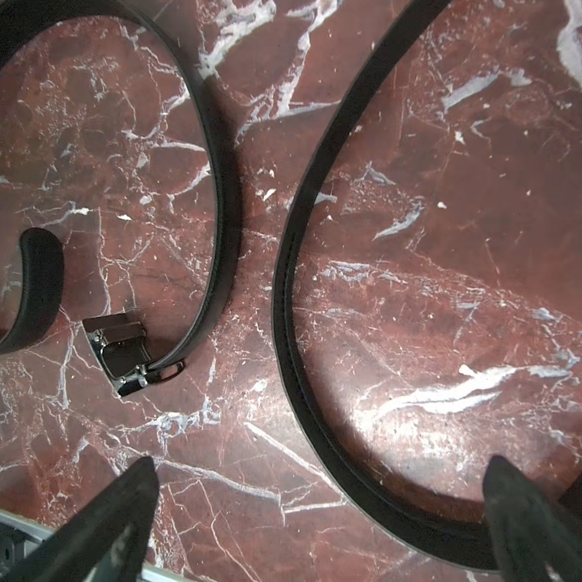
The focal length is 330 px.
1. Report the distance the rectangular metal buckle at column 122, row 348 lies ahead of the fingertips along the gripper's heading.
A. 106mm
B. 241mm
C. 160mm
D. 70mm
C.
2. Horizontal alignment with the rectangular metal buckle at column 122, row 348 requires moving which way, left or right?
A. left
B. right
A.
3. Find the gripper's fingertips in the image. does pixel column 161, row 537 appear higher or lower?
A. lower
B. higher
A.
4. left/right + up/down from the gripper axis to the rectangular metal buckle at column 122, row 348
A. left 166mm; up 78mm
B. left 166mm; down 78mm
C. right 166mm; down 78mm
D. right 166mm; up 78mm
B.
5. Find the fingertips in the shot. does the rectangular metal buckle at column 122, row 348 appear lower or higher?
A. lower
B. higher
B.
